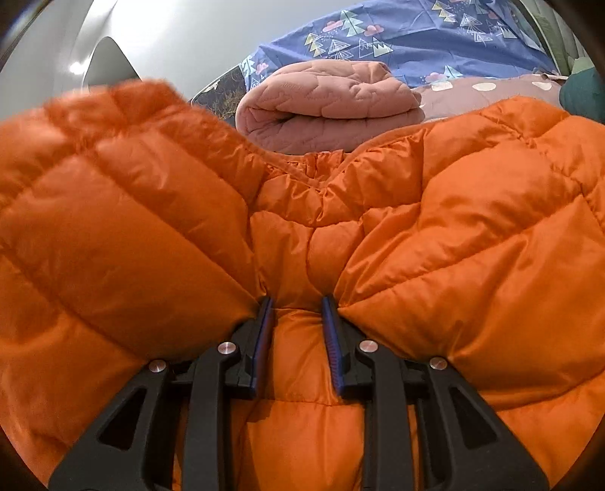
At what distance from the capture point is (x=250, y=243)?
0.389 ft

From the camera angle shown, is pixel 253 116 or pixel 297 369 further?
pixel 253 116

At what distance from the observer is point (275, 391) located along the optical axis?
0.074 metres

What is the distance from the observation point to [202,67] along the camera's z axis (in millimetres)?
1087

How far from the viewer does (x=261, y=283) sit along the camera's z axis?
0.378 feet

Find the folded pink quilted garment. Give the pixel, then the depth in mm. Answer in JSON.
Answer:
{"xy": [329, 106], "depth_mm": 216}

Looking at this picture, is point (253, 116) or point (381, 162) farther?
point (253, 116)

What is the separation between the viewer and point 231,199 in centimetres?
11.2

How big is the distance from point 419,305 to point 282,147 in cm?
23.5

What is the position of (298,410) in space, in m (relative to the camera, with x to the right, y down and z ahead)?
(0.000, 0.057, 0.066)

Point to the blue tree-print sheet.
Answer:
(435, 42)

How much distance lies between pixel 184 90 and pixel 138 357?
1.813 metres

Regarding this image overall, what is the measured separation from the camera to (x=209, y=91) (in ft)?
3.583

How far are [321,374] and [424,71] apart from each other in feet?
3.240

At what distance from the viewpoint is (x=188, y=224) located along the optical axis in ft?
0.285

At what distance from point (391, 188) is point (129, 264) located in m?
0.117

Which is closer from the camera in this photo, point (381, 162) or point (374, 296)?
point (374, 296)

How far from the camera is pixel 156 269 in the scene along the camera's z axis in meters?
0.068

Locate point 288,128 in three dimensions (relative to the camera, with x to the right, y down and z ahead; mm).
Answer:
(-11, -136, 246)
